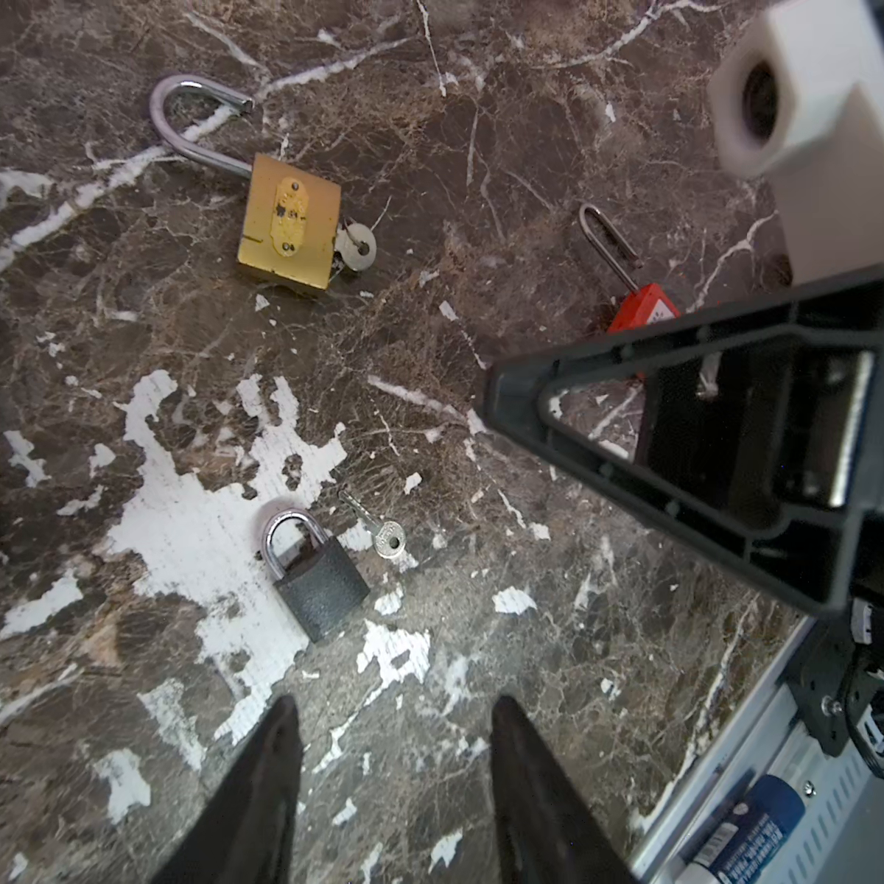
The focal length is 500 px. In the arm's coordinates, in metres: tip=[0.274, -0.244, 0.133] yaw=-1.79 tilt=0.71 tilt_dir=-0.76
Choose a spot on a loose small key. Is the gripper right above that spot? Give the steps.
Loose small key: pixel (378, 528)
Where the gripper would land: (264, 611)
Offset right in the picture ≈ 0.051 m
Offset up in the picture ≈ 0.031 m
Picture right, in the arm's axes = (cos(yaw), sin(yaw)) = (cos(-1.79), sin(-1.79)) = (-0.217, -0.976)
Picture up, in the arm's axes = (-sin(yaw), cos(yaw)) = (0.976, -0.217)
Move = offset right · picture right + offset up · picture up = 0.051 · (-0.217, -0.976) + 0.031 · (0.976, -0.217) = (0.019, -0.057) m
New position = tip + move = (0.274, -0.244) + (0.019, -0.057) = (0.293, -0.301) m
Distance to move = √(0.019² + (-0.057)²) = 0.060 m
Lined up (within 0.02 m)? 0.060 ≥ 0.02, so no
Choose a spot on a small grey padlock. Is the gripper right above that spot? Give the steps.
Small grey padlock: pixel (319, 577)
Where the gripper would land: (264, 611)
Offset right in the picture ≈ 0.020 m
Offset up in the picture ≈ 0.014 m
Picture right, in the arm's axes = (cos(yaw), sin(yaw)) = (cos(-1.79), sin(-1.79)) = (-0.217, -0.976)
Picture up, in the arm's axes = (-sin(yaw), cos(yaw)) = (0.976, -0.217)
Move = offset right · picture right + offset up · picture up = 0.020 · (-0.217, -0.976) + 0.014 · (0.976, -0.217) = (0.009, -0.023) m
New position = tip + move = (0.274, -0.244) + (0.009, -0.023) = (0.283, -0.267) m
Distance to move = √(0.009² + (-0.023)²) = 0.025 m
Lined up (within 0.02 m)? 0.025 ≥ 0.02, so no
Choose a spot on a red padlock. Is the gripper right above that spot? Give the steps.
Red padlock: pixel (642, 306)
Where the gripper would land: (264, 611)
Offset right in the picture ≈ 0.210 m
Offset up in the picture ≈ 0.149 m
Picture right, in the arm's axes = (cos(yaw), sin(yaw)) = (cos(-1.79), sin(-1.79)) = (-0.217, -0.976)
Picture up, in the arm's axes = (-sin(yaw), cos(yaw)) = (0.976, -0.217)
Move = offset right · picture right + offset up · picture up = 0.210 · (-0.217, -0.976) + 0.149 · (0.976, -0.217) = (0.100, -0.237) m
New position = tip + move = (0.274, -0.244) + (0.100, -0.237) = (0.374, -0.481) m
Distance to move = √(0.100² + (-0.237)²) = 0.257 m
Lined up (within 0.02 m)? 0.257 ≥ 0.02, so no
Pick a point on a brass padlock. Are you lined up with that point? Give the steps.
Brass padlock: pixel (288, 222)
Where the gripper would land: (264, 611)
Offset right in the picture ≈ 0.001 m
Offset up in the picture ≈ 0.152 m
Picture right, in the arm's axes = (cos(yaw), sin(yaw)) = (cos(-1.79), sin(-1.79)) = (-0.217, -0.976)
Picture up, in the arm's axes = (-sin(yaw), cos(yaw)) = (0.976, -0.217)
Move = offset right · picture right + offset up · picture up = 0.001 · (-0.217, -0.976) + 0.152 · (0.976, -0.217) = (0.148, -0.034) m
New position = tip + move = (0.274, -0.244) + (0.148, -0.034) = (0.422, -0.278) m
Distance to move = √(0.148² + (-0.034)²) = 0.152 m
Lined up (within 0.02 m)? 0.152 ≥ 0.02, so no
